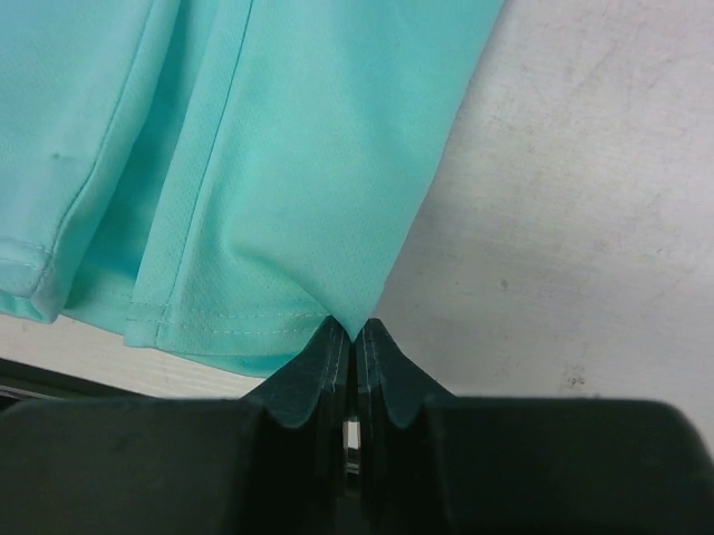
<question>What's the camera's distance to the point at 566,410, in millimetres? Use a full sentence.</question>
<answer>The point at 566,410 lies at roughly 31 mm from the camera.</answer>
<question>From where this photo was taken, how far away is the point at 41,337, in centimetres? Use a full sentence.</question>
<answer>Along the camera's viewing axis, the point at 41,337 is 20.1 cm out.</answer>
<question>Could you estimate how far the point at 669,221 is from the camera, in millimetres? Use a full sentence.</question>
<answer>The camera sees the point at 669,221 at a depth of 172 mm.</answer>
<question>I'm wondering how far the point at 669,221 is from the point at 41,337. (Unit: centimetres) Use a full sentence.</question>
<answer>The segment joining the point at 41,337 and the point at 669,221 has a length of 27.6 cm.</answer>
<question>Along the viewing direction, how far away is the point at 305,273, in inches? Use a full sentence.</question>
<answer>The estimated depth of the point at 305,273 from the camera is 5.6 in.</answer>
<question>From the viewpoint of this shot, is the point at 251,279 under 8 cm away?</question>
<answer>No.</answer>
